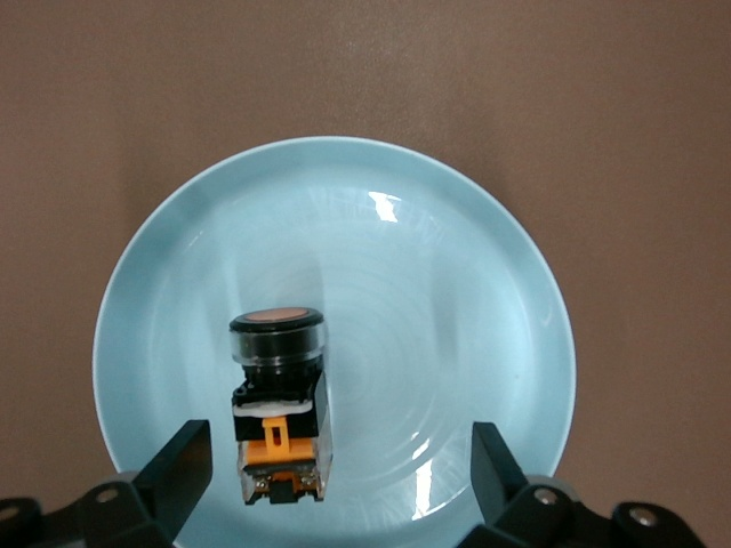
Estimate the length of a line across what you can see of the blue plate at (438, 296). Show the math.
Physical span ≈ 18.2 cm
Opposite edges: (95, 342), (571, 342)
Span in the image = 571 - 95 = 476 px
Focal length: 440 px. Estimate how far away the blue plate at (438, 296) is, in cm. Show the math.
Distance = focal length · physical span / span in the image = 440 · 18.2 / 476 = 16.8 cm
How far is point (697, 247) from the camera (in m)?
0.181
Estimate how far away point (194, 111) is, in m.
0.180
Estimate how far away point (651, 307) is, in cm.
18.4
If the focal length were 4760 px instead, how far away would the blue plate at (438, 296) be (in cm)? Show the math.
Distance = focal length · physical span / span in the image = 4760 · 18.2 / 476 = 182.0 cm
